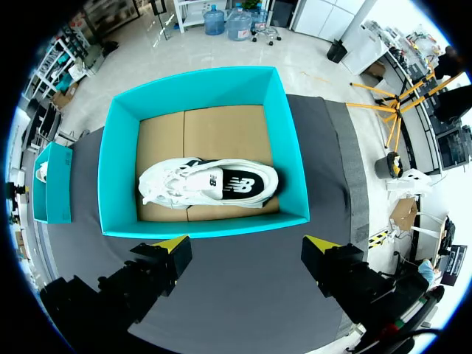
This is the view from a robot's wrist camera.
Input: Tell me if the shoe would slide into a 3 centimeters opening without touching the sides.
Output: No
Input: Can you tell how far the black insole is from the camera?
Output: 30.2 centimeters
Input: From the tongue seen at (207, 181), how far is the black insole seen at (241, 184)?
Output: 7.3 centimeters
